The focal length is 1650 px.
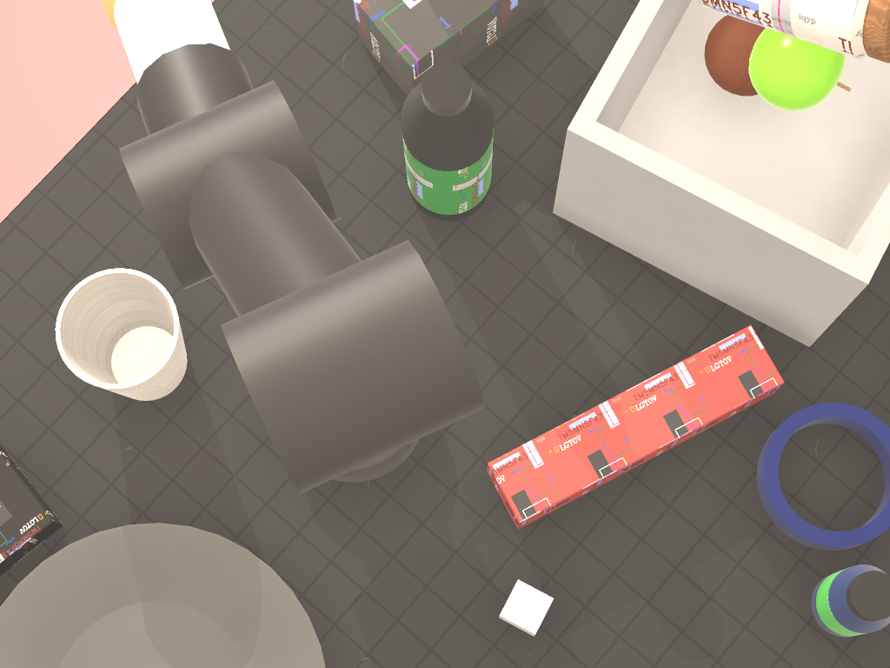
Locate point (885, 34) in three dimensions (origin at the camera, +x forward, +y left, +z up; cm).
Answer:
(97.0, -25.8, 17.6)

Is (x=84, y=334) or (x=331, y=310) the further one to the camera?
(x=84, y=334)

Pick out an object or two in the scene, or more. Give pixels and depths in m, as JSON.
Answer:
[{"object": "cube", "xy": [526, 608], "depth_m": 1.072}, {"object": "bottle", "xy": [448, 143], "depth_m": 1.022}]

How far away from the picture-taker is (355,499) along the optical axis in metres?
1.116

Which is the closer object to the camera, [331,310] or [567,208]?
[331,310]

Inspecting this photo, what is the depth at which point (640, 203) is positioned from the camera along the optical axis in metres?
1.047

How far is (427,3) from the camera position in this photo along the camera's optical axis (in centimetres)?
112.2

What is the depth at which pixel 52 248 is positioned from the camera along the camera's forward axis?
1.158 meters

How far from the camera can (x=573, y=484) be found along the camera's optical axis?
1075 millimetres

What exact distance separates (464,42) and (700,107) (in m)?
0.175

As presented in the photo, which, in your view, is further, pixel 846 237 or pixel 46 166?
pixel 46 166

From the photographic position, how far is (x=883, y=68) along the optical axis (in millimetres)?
1178

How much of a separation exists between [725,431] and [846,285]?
17.1 cm

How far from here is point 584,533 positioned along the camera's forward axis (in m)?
1.109

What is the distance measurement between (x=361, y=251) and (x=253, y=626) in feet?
0.878

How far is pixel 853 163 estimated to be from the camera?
1.162 metres

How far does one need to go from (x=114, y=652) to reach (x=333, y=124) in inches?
15.52

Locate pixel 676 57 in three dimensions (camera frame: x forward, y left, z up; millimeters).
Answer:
(1181, -166, 197)
